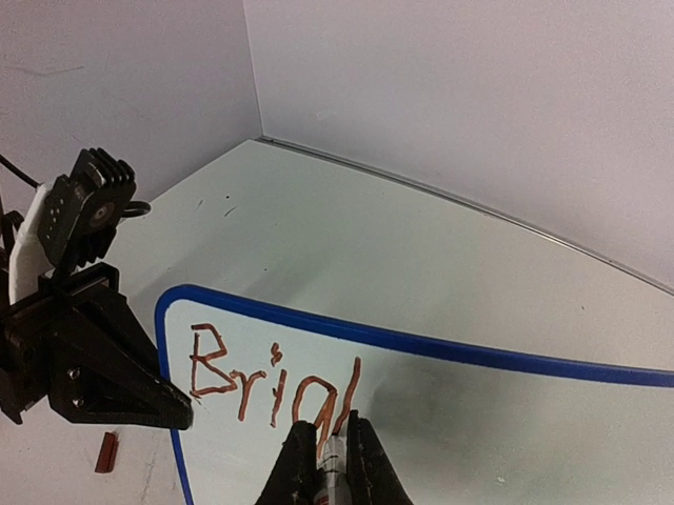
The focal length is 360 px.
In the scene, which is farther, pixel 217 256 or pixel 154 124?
pixel 154 124

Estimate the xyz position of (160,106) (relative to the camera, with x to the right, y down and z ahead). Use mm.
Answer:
(-274, -239, 515)

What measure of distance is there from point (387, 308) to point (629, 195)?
35.4 centimetres

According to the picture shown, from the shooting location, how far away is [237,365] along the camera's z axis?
143mm

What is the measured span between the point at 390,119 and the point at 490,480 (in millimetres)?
508

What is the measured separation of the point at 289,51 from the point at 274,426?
592 mm

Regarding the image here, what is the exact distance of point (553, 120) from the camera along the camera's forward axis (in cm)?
37.5

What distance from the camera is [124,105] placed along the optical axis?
464 mm

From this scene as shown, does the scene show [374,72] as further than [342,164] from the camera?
No

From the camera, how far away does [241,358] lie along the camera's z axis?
0.142 meters

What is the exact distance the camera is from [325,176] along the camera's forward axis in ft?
1.861

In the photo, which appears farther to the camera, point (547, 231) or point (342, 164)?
point (342, 164)

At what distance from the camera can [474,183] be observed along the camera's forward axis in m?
0.507

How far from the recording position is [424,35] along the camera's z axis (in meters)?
0.412

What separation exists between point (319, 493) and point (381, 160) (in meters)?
0.567

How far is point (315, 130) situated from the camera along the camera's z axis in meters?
0.638

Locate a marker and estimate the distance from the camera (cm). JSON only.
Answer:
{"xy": [335, 469], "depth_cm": 7.6}

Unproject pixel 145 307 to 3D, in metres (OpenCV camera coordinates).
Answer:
(-0.219, 0.065, 0.395)
